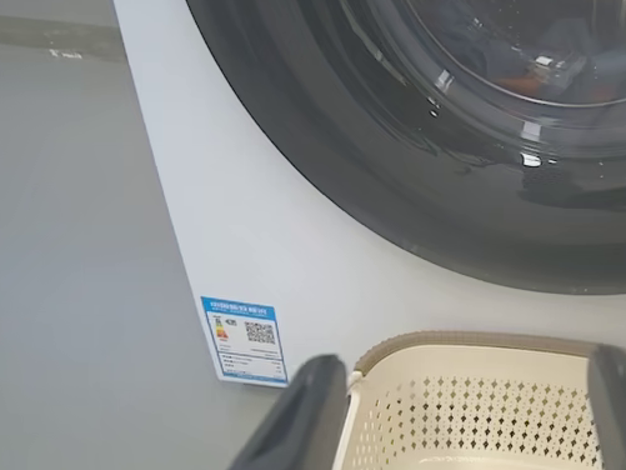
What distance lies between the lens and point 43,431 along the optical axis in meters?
0.624

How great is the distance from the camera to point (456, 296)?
48.1 centimetres

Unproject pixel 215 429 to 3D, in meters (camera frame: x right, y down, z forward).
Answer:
(-0.088, 0.182, 0.605)

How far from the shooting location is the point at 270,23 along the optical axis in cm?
36.9

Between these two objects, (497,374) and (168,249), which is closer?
(497,374)

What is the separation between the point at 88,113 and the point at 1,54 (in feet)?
0.967

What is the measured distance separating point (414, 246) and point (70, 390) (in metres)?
0.408

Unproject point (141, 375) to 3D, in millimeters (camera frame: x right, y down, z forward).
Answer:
(-165, 141, 667)

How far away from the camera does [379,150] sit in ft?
1.272

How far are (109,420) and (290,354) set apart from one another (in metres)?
0.185

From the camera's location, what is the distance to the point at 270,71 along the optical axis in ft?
1.251

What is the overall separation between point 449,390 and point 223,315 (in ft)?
0.676

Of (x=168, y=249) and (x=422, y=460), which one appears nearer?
(x=422, y=460)

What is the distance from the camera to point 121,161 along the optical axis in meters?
0.970

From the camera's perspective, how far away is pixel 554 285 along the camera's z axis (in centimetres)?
39.3

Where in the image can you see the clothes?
(545, 73)

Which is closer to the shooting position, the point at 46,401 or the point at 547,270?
the point at 547,270

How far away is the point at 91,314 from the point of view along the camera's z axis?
746 mm
